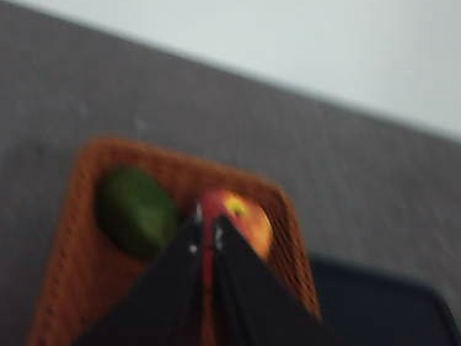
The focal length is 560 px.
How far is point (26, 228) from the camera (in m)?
0.457
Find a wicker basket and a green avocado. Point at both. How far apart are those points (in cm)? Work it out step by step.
Wicker basket: pixel (78, 293), depth ≈ 38.3 cm
Green avocado: pixel (138, 213), depth ≈ 43.4 cm
Offset across the image ≈ 5.6 cm
Depth offset = 43.4 - 38.3 = 5.1 cm
Distance = √(offset across the image² + depth offset²) = √(5.6² + 5.1²) = 7.6 cm
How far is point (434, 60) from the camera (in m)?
0.828
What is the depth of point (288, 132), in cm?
74.5
